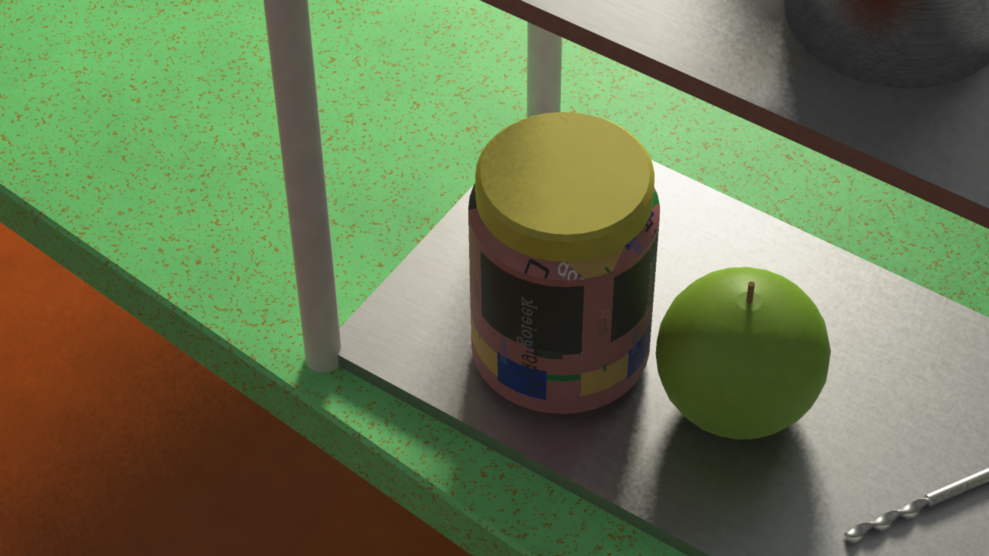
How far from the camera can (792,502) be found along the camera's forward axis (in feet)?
2.746

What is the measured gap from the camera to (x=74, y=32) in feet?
3.376

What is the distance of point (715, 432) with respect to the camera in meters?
0.838

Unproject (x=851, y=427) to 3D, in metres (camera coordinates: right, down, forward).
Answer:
(0.144, 0.060, 0.861)

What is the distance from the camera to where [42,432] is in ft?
5.345

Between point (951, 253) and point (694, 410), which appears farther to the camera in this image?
point (951, 253)

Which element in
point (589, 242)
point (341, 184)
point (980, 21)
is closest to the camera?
point (980, 21)

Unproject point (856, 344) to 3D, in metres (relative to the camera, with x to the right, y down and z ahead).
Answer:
(0.151, 0.027, 0.889)

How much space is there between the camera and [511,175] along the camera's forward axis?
0.805 meters

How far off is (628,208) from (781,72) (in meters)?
0.152

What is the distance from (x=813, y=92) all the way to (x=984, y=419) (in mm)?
266

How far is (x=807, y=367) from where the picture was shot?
82.1cm

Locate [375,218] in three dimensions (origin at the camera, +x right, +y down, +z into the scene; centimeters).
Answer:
(-5.3, -2.6, 94.8)

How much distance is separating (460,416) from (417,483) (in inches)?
1.27

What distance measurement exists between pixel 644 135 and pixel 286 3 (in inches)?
11.16

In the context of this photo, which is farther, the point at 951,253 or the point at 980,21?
the point at 951,253

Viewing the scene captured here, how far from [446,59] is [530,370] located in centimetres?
22.7

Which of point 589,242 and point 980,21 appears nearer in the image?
point 980,21

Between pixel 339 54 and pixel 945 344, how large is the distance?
321 millimetres

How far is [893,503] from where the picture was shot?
0.836 meters

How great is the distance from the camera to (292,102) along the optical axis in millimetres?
772

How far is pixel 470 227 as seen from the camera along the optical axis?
818 millimetres

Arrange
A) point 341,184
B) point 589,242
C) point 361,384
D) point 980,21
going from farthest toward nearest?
point 341,184 > point 361,384 > point 589,242 > point 980,21
